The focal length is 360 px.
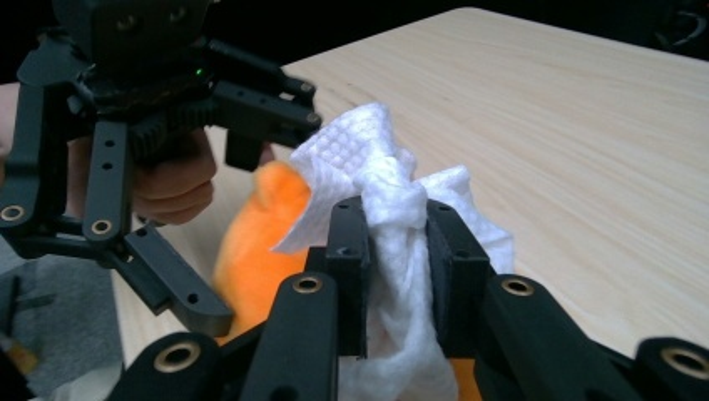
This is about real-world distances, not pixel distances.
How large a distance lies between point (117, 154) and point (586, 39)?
55.4 cm

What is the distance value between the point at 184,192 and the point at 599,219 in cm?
26.4

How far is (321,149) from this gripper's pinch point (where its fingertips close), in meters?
0.035

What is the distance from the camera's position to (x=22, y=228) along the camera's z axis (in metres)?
0.114

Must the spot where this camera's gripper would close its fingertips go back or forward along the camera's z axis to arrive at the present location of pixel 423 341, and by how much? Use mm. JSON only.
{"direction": "back", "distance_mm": 34}

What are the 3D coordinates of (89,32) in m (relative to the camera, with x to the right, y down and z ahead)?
(-0.094, -0.059, 0.127)

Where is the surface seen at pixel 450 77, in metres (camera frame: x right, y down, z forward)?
(0.114, -0.145, 0.430)

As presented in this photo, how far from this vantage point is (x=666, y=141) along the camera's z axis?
30.2cm

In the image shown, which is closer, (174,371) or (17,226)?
(174,371)

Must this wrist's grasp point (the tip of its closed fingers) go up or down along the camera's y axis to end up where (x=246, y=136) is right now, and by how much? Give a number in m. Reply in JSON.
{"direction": "up", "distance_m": 0.037}

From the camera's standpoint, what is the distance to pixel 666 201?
0.832ft

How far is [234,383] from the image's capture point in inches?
2.41

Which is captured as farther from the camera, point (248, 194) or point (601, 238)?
point (248, 194)

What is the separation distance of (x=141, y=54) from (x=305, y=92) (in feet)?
0.237

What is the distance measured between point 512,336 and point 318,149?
9.0 cm

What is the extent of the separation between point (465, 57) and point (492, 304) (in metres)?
0.469

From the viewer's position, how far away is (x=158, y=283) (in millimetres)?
110

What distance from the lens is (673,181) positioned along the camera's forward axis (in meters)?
0.268

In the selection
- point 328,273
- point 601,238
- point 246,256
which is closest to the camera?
point 328,273

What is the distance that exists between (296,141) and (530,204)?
0.184 meters

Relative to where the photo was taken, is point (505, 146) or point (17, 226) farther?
point (505, 146)

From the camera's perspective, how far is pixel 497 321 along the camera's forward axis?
6.1 cm

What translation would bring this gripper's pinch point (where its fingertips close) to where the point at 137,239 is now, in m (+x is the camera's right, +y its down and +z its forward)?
(-0.078, 0.006, 0.003)

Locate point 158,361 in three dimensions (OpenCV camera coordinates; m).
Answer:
(-0.028, 0.023, 0.052)

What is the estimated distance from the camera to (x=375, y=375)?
7.9 cm

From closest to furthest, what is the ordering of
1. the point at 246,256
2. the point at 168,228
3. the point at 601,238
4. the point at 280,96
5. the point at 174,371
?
the point at 174,371, the point at 246,256, the point at 280,96, the point at 601,238, the point at 168,228

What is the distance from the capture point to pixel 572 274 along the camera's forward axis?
218 millimetres
